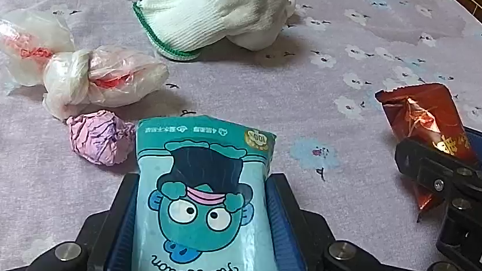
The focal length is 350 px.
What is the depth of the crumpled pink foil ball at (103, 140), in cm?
15.6
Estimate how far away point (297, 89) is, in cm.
22.5
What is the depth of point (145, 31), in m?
0.258
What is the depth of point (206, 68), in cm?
23.1
